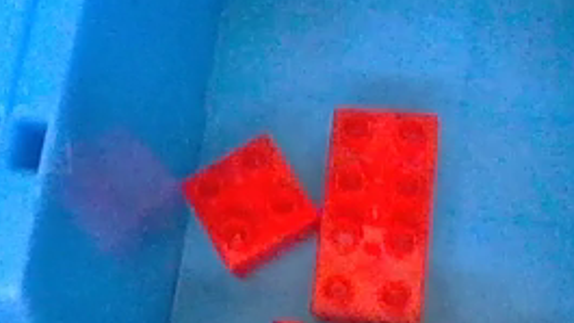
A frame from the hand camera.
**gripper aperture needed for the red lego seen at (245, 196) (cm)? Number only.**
3.0

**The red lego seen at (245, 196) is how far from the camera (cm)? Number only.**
25.7

